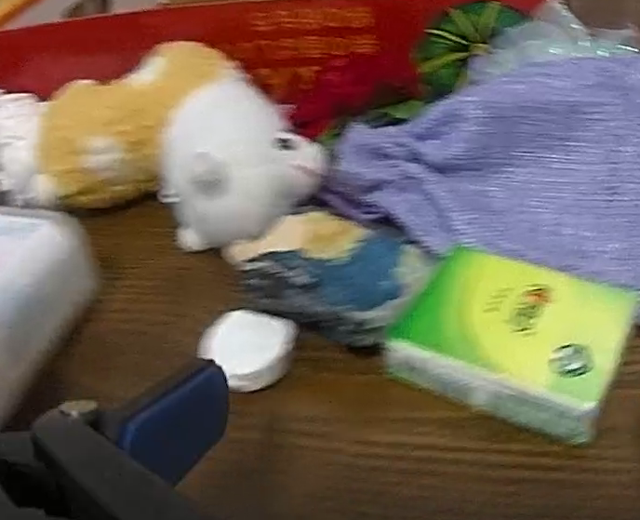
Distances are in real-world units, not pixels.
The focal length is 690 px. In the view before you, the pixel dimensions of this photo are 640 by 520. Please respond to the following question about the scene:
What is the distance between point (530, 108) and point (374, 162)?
0.063 meters

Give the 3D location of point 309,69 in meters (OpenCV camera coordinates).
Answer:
(-0.007, -0.091, 0.325)

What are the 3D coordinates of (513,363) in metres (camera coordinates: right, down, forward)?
(0.053, 0.030, 0.188)

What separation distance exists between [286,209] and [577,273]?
11.1 centimetres

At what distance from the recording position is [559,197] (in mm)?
236

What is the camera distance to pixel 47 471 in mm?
85

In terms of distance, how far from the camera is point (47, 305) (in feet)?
0.756

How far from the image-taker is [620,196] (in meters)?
0.222

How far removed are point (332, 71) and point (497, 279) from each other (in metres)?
0.132

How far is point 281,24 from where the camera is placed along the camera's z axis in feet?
1.028

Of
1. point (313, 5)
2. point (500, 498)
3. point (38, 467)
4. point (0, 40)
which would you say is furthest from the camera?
point (0, 40)

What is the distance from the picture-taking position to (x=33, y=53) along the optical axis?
0.355m

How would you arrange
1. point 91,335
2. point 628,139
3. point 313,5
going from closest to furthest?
point 628,139, point 91,335, point 313,5

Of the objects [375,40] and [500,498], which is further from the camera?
[375,40]

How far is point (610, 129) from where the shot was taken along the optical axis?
8.99 inches

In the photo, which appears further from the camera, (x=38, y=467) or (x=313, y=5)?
(x=313, y=5)

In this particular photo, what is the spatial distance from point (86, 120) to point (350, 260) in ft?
0.471

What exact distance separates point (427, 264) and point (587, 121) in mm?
80

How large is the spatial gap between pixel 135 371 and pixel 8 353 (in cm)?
4.6

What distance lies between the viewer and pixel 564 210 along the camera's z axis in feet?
0.765

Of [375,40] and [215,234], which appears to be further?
[375,40]

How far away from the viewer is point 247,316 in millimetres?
231

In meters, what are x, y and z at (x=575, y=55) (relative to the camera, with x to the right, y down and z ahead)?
(0.097, -0.079, 0.245)
